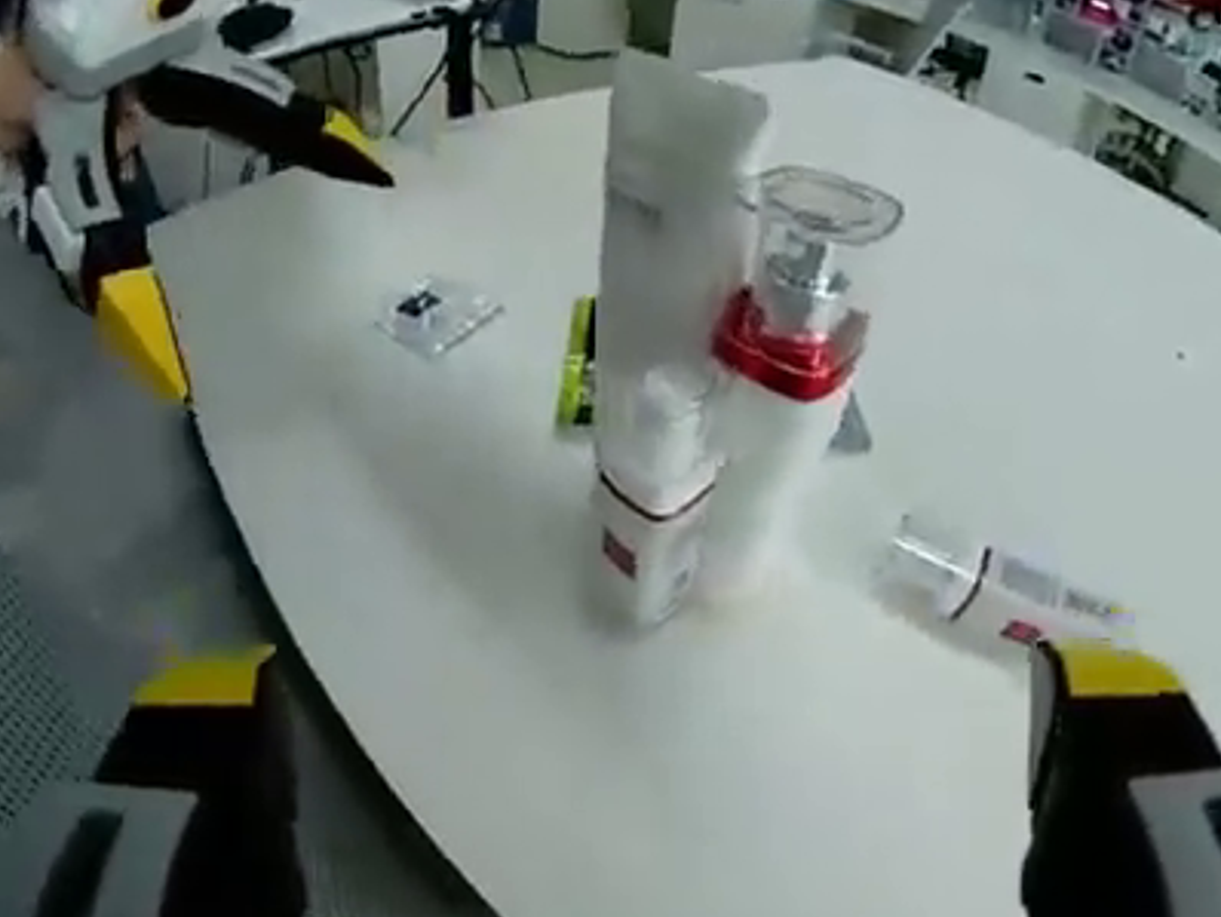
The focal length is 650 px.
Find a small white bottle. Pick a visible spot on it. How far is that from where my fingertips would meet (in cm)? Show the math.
Where the fingertips would meet: at (716, 632), depth ≈ 12.8 cm
Small white bottle: at (651, 427), depth ≈ 16.6 cm
Ahead = object depth - fingertip depth = 16.6 - 12.8 = 3.8 cm
Right of the fingertips ≈ -1.4 cm
Down from the fingertips ≈ -4.0 cm
Total distance = sqrt(ahead^2 + right^2 + down^2) = sqrt(3.8^2 + (-1.4)^2 + (-4.0)^2) = 5.7 cm
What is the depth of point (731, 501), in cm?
19.8
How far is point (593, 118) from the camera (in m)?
0.662
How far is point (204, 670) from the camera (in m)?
0.078
